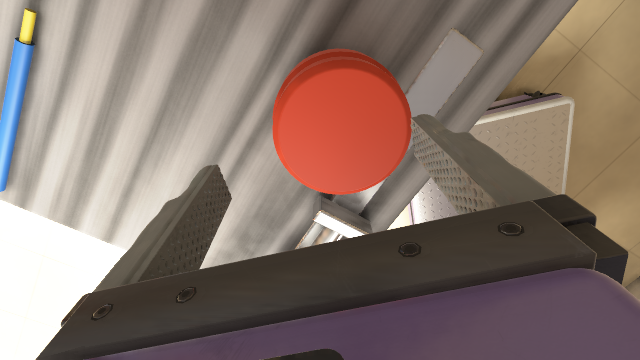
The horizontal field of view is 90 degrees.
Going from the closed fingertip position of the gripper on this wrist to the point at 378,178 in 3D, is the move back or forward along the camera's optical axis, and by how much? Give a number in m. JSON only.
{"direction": "forward", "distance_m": 0.070}

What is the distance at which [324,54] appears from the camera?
0.798 feet

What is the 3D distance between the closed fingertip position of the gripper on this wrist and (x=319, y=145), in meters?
0.059

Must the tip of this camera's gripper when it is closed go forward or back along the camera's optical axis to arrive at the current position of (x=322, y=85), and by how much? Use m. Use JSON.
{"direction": "forward", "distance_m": 0.038}

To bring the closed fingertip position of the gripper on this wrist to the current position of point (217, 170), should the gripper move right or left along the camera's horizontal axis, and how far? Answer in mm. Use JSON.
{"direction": "left", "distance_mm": 56}

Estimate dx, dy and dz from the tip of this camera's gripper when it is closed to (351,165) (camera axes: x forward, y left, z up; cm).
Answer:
(6.5, -2.7, 0.0)

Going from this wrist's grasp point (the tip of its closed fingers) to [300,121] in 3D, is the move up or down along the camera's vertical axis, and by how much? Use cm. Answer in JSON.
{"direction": "up", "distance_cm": 3.1}

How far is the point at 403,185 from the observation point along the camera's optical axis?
383 mm

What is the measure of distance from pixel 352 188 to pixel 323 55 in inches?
4.13

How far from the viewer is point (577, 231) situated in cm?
7.6

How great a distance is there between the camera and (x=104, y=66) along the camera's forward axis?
318 mm

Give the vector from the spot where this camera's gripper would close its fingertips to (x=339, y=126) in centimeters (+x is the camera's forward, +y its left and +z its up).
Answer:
(5.1, -1.6, 2.8)

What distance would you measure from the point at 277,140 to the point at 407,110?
98 millimetres

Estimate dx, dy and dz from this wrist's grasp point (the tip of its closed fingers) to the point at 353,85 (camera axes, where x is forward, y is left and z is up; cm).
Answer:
(3.8, -2.5, 5.4)

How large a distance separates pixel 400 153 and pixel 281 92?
104mm

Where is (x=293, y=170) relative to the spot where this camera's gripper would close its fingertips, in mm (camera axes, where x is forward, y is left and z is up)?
(66, 19, -4)

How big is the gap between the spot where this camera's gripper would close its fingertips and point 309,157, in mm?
62

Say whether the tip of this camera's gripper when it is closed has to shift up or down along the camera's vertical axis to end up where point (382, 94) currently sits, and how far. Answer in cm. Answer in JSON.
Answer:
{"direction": "up", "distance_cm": 4.9}

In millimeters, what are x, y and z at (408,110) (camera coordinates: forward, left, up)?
(235, -65, 51)

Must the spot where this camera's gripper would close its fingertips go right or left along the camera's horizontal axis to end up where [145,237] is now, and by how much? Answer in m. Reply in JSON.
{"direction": "left", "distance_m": 0.066}
